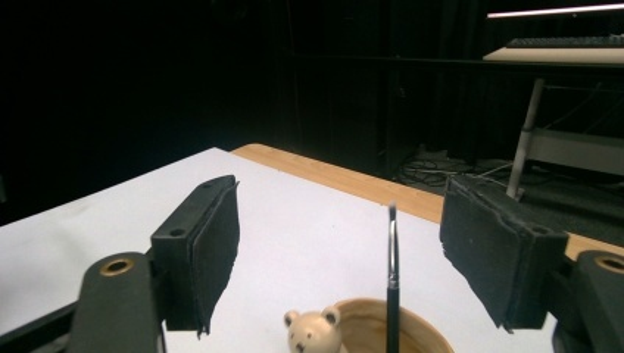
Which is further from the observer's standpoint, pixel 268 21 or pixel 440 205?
pixel 268 21

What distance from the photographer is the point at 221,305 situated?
30.2 centimetres

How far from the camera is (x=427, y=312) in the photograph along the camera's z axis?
0.28 meters

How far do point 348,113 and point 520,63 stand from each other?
0.82 metres

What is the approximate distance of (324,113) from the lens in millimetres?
1667

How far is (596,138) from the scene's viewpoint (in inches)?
51.41

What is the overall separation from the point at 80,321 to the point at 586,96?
1.85 m

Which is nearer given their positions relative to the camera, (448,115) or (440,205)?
(440,205)

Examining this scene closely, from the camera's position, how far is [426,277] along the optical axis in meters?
0.32

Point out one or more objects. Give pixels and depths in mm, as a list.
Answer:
- cup [365, 331]: 207 mm

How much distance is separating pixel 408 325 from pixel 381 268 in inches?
5.55

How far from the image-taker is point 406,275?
1.044 feet

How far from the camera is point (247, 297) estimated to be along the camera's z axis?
308 mm

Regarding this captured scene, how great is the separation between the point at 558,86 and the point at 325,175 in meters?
1.32

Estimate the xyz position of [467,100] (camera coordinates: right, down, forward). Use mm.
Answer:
(885, -430, 1811)

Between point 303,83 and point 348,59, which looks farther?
point 303,83

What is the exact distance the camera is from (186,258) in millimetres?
64

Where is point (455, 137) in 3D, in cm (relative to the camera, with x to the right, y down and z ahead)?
(88.3, -23.8, 195.7)
